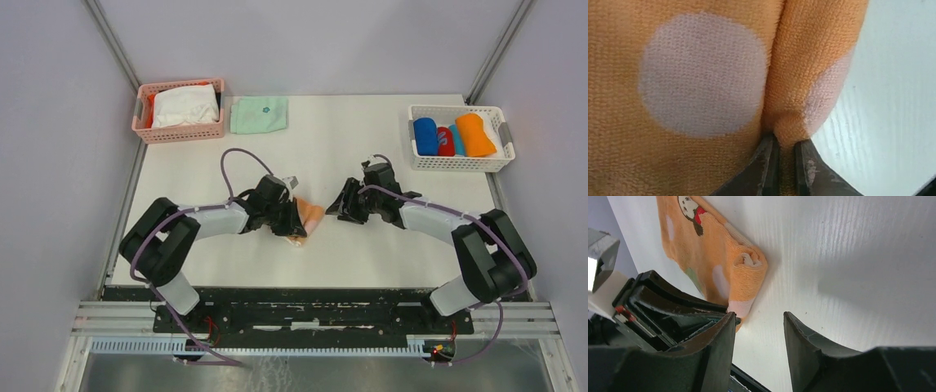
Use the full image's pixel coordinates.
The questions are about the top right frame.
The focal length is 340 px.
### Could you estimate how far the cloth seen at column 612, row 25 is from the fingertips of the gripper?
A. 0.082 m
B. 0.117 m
A

